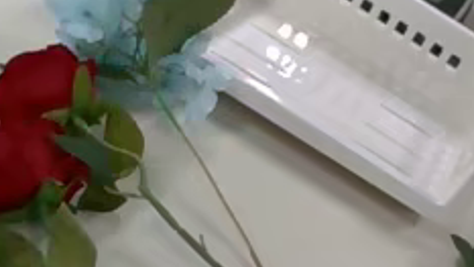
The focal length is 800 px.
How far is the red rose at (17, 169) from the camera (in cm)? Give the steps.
Real span ≈ 5.6 cm
Edge pixels: (7, 126), (26, 205)
Span in the image = √((26 - 7)² + (205 - 126)²) = 81 px
Distance from the camera = focal length × real span / span in the image = 800 × 5.6 / 81 = 55.3 cm
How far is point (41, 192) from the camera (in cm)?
52.8
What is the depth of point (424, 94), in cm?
98.1
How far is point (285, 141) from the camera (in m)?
0.79
